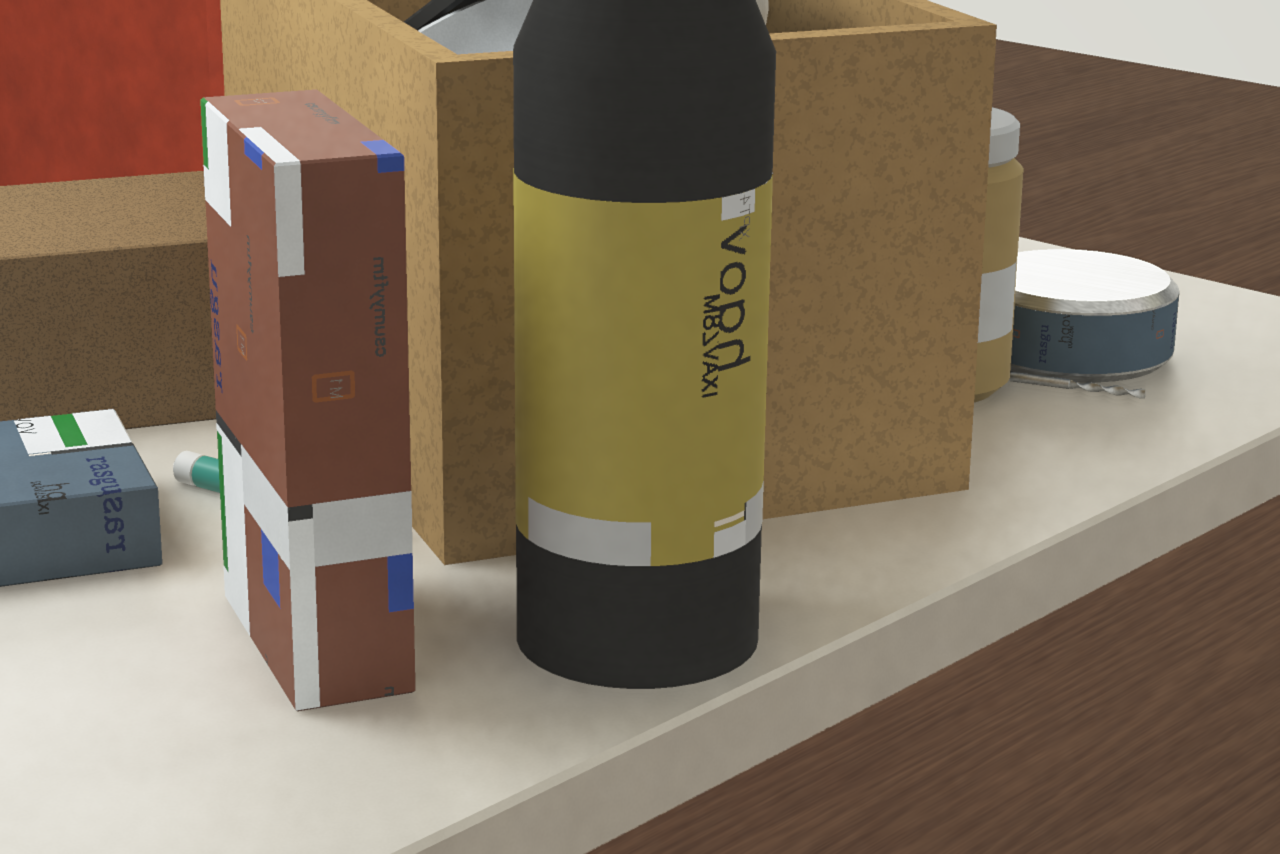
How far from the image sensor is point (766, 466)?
0.864 meters

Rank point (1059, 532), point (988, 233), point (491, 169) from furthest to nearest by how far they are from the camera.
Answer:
point (988, 233)
point (1059, 532)
point (491, 169)

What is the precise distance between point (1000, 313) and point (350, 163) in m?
0.375

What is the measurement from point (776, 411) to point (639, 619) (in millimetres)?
148

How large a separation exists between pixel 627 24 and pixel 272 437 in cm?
15.5

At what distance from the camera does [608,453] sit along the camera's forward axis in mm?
717

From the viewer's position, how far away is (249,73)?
100.8 cm

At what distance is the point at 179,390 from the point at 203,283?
43 mm

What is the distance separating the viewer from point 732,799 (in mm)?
2464

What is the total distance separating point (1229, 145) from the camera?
5.165 meters

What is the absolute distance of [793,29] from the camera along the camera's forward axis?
0.967 metres

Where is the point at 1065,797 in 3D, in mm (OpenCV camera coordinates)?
(426, 371, 2476)

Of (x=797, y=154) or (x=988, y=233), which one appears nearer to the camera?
(x=797, y=154)

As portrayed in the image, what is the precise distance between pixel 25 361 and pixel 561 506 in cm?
29.0

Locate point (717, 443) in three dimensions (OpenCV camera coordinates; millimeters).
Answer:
(23, 5, 722)

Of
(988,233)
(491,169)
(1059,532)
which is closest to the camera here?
(491,169)

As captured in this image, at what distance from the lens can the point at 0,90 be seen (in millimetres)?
2336

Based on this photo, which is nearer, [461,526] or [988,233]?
[461,526]

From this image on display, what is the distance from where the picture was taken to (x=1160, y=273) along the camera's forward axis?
3.422ft

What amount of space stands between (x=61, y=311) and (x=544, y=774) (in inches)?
13.13

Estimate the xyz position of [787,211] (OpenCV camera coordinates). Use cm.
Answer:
(5.0, -7.3, 83.5)

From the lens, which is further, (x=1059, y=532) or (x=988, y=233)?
(x=988, y=233)

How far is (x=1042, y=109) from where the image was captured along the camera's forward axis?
547.1cm
